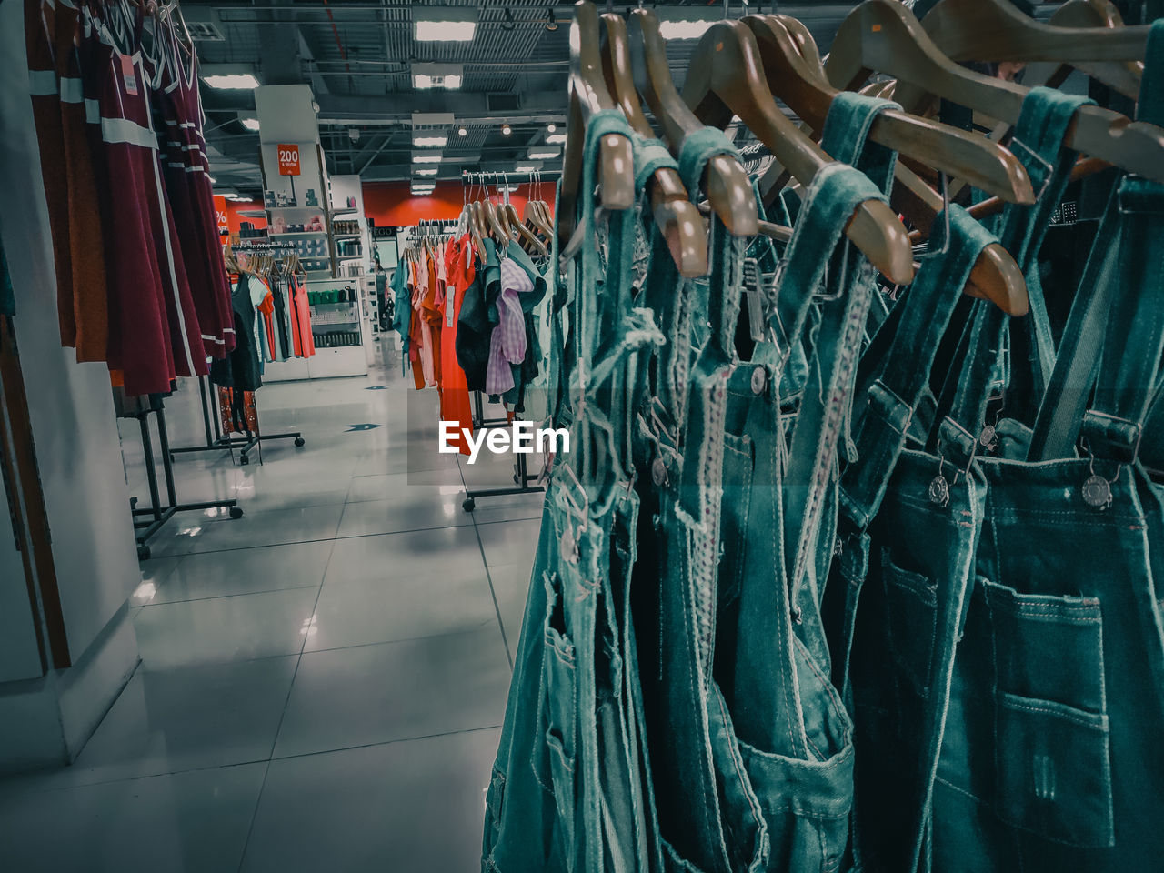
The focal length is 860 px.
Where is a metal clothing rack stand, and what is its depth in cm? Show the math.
Position in the image: (156, 506)
Endpoints: (148, 557), (150, 404)
Apparent span = √((150 − 148)² + (557 − 404)²) = 153 px
Physical span ≈ 44.0 cm
Depth = focal length × physical span / apparent span = 860 × 44.0 / 153 = 247.3 cm
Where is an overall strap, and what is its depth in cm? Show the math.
Position in the image: (832, 321)
Endpoints: (797, 611), (853, 102)
Apparent span = √((853 − 797)² + (611 − 102)²) = 512 px
Physical span ≈ 35.1 cm
Depth = focal length × physical span / apparent span = 860 × 35.1 / 512 = 59.0 cm
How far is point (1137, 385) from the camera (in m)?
0.560
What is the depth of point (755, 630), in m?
0.620
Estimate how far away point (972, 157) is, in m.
0.559
